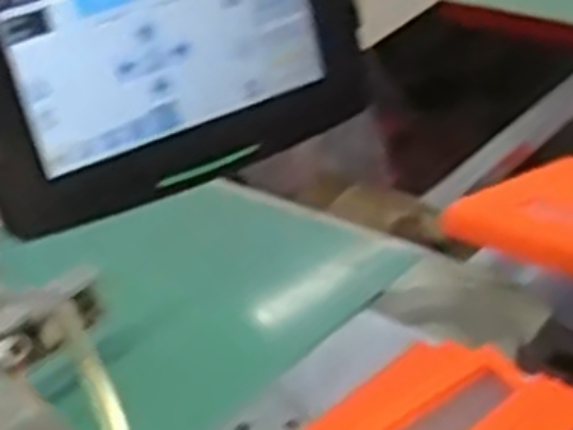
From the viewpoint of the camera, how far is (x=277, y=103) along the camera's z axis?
54.2 centimetres

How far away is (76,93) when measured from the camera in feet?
1.61

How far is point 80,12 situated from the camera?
1.583 feet

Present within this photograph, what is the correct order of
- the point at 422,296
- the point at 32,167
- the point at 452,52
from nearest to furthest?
1. the point at 32,167
2. the point at 422,296
3. the point at 452,52

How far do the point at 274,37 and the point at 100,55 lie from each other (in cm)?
9.1

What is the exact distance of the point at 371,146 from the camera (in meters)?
1.41

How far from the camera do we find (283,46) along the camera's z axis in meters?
0.54

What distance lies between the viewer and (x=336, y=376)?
69.1 cm

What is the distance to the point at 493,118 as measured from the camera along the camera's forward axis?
1.94 m

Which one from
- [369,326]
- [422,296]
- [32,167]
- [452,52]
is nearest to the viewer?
[32,167]

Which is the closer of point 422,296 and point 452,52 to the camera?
point 422,296

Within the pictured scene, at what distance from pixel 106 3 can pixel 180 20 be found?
0.04 metres

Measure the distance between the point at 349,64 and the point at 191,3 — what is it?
3.78 inches

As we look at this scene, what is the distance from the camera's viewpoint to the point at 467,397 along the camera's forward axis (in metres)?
0.57

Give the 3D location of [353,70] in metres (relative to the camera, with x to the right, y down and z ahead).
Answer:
(0.036, -0.077, 0.560)

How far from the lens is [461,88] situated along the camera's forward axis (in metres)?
1.89

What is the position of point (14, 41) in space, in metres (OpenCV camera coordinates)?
(-0.120, -0.077, 0.472)

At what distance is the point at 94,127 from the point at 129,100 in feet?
0.07

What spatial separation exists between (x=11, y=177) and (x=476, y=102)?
1517mm

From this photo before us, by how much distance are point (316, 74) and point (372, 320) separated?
19.5cm

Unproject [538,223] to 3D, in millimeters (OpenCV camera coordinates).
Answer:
(189, 6, 780)

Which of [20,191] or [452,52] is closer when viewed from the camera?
[20,191]
